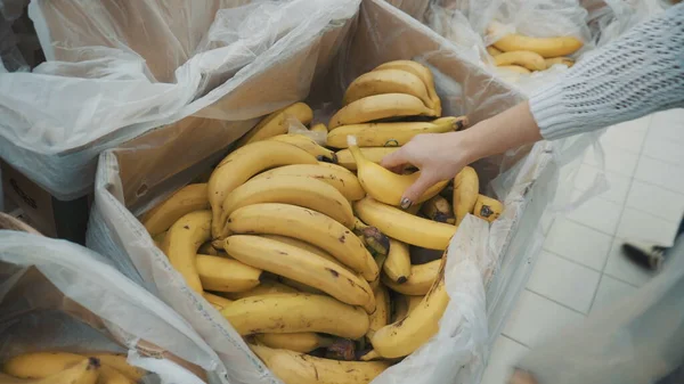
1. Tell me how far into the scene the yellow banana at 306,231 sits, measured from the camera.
About 35.4 inches from the camera.
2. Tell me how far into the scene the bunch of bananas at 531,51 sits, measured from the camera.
About 59.9 inches from the camera.
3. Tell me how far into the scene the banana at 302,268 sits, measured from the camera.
About 34.5 inches from the camera.
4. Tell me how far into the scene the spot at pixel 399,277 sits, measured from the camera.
About 37.6 inches from the camera.
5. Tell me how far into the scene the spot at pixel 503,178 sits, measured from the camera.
About 43.0 inches from the camera.
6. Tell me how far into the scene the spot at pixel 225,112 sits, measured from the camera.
About 38.4 inches from the camera.
